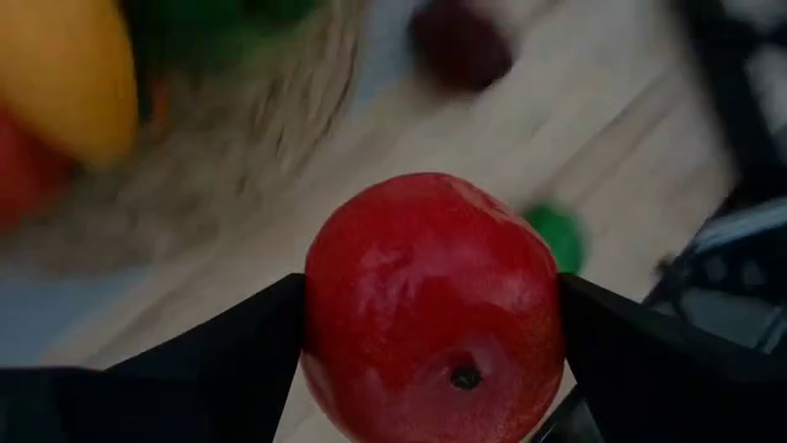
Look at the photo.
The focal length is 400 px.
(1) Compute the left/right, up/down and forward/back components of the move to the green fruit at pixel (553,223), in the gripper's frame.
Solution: Right 12.0 cm / down 5.5 cm / forward 21.3 cm
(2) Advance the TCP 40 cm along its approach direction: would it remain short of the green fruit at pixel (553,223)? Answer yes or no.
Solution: No
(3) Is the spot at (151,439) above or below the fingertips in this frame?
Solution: Below
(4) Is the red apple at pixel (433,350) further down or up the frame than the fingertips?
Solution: Down
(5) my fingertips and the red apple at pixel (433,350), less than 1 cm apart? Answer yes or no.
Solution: No
